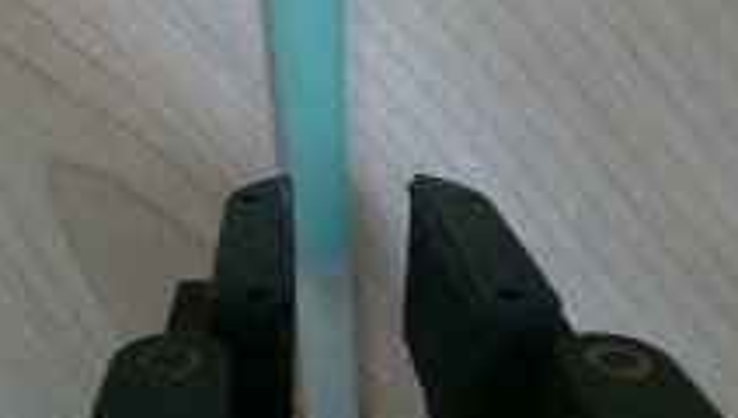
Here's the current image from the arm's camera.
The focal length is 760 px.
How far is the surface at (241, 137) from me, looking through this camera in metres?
approx. 0.127m
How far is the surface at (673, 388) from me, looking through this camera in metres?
approx. 0.069m
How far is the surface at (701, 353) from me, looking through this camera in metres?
approx. 0.140m
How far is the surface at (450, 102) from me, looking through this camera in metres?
approx. 0.132m
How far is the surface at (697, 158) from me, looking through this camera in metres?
approx. 0.139m
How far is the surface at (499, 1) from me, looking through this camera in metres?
approx. 0.133m
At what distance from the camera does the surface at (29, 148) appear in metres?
approx. 0.122m
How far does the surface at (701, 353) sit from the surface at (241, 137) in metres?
approx. 0.089m
